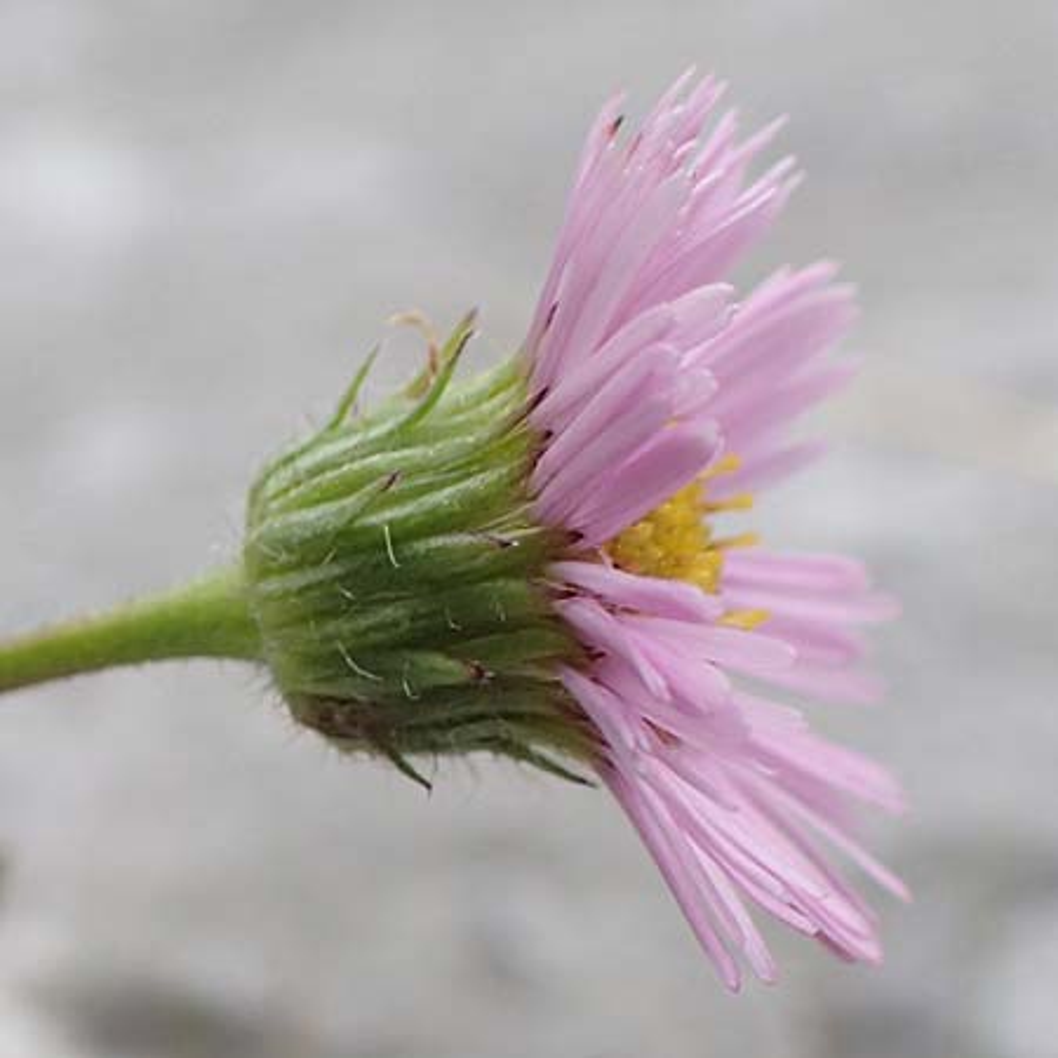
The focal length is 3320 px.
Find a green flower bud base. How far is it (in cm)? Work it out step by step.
Pixel: (414, 577)
Edge pixels: (358, 379), (447, 751)
Span in pixels = √((447 − 358)² + (751 − 379)²) = 382 px
Real span ≈ 1.1 cm
Distance = focal length × real span / span in pixels = 3320 × 1.1 / 382 = 9.6 cm
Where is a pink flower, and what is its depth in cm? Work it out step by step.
Pixel: (652, 537)
Edge pixels: (617, 99), (765, 974)
Span in pixels = √((765 − 617)² + (974 − 99)²) = 887 px
Real span ≈ 2.5 cm
Distance = focal length × real span / span in pixels = 3320 × 2.5 / 887 = 9.4 cm
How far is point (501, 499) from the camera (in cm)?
9.4
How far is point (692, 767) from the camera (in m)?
0.09
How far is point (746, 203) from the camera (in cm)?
9.4
